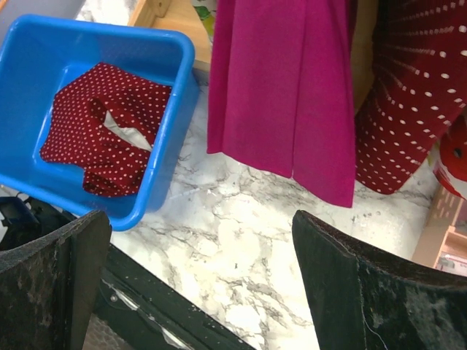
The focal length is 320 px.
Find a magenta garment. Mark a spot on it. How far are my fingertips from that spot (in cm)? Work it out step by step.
Where the fingertips would meet: at (199, 217), depth ≈ 14.9 cm
Magenta garment: at (280, 85), depth ≈ 21.6 cm
Forward = object depth − fingertip depth = 21.6 − 14.9 = 6.7 cm
Right of the fingertips ≈ 5.3 cm
Down from the fingertips ≈ -8.1 cm
Total distance = √(forward² + right² + down²) = √(6.7² + 5.3² + (-8.1)²) = 11.8 cm
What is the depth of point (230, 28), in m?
0.219
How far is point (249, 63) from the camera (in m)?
0.216
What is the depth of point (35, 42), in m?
0.613
